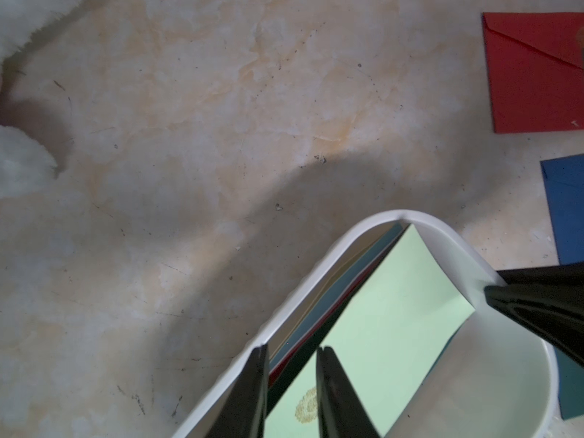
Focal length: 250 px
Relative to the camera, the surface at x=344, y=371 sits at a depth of 3.2 inches.
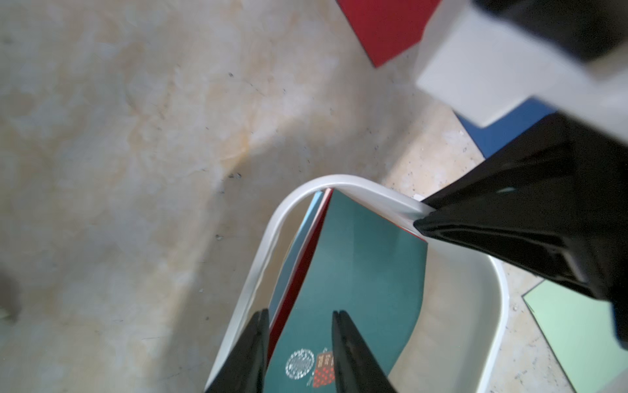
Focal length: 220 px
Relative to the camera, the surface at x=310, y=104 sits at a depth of 8.3 inches.
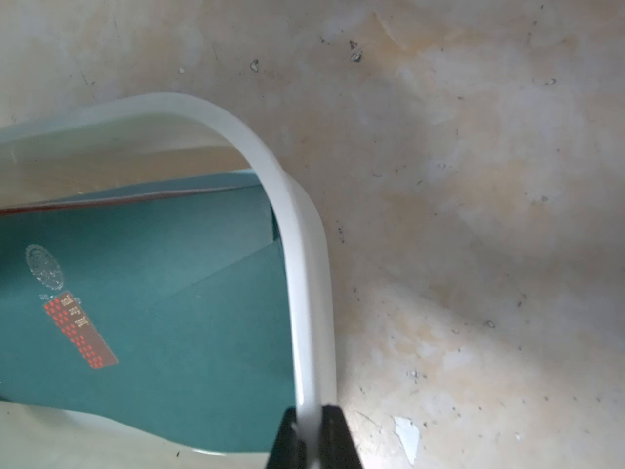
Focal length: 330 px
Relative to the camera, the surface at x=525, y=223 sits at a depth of 5.8 inches.
